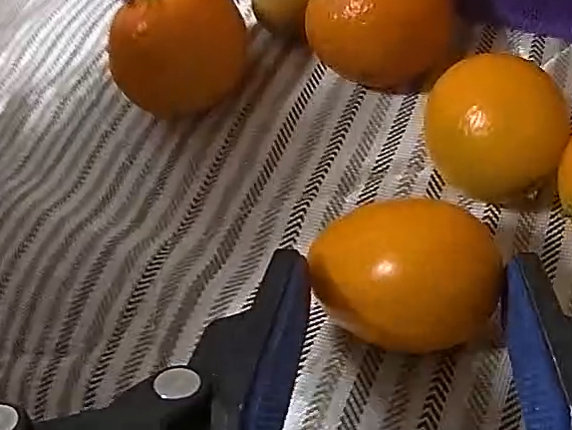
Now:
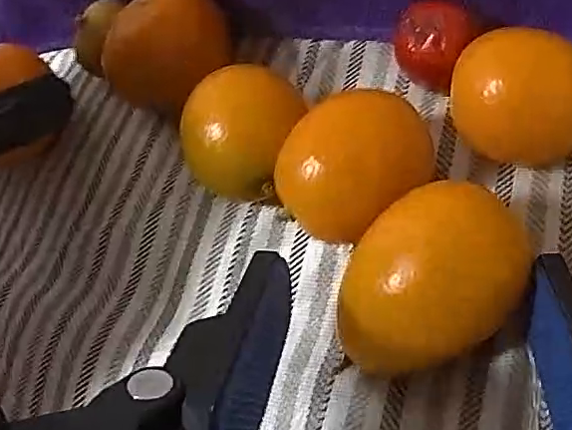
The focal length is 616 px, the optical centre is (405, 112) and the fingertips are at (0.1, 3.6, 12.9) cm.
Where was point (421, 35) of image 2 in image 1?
out of view
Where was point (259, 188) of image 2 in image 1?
[527, 189]
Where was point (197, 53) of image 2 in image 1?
[424, 25]
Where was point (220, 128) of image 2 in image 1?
[484, 118]
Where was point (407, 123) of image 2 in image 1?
out of view
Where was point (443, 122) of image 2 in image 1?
out of view
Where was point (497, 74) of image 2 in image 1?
out of view
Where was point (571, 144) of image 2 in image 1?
out of view
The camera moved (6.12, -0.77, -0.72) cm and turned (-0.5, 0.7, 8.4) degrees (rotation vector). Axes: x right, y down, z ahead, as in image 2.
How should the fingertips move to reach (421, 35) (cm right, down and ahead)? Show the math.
In image 1: out of view, so can't triangulate
Depth ≈ 15.3 cm
Right of the camera = (x - centre x) × depth / focal length = (421 - 405) × 15.3 / 616 = 0.4 cm
Down from the camera = (y - centre y) × depth / focal length = (35 - 112) × 15.3 / 616 = -1.9 cm
Offset = (right, down, depth) - fingertips = (0.4, -1.9, 15.3) - (0.1, 3.6, 12.9) = (0.3, -5.5, 2.4) cm
Would the fingertips close on that exact spot? no
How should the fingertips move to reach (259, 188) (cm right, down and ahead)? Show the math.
In image 1: (527, 189)
Lens distortion: small
With the camera's turn undone = (527, 189) rotated by (0.5, -0.7, -8.4) degrees = (529, 165)
Shift in x = 529 - 259 = 270 px
Pixels from centre = 529 - 405 = 124 px
Depth = (focal length × move right - pixels from centre × move ahead) / shift = (616 × 6.12 - 124 × (-0.72)) / 270 = (3769.92 - (-89.28)) / 270 = 3859.2 / 270 = 14.3 cm
Right of the camera = (x - centre x) × depth / focal length = (259 - 405) × 14.3 / 616 = -3.4 cm
Down from the camera = (y - centre y) × depth / focal length = (188 - 112) × 14.3 / 616 = 1.8 cm
Offset = (right, down, depth) - fingertips = (-3.4, 1.8, 14.3) - (0.1, 3.6, 12.9) = (-3.5, -1.8, 1.4) cm
Would the fingertips close on that exact spot? no
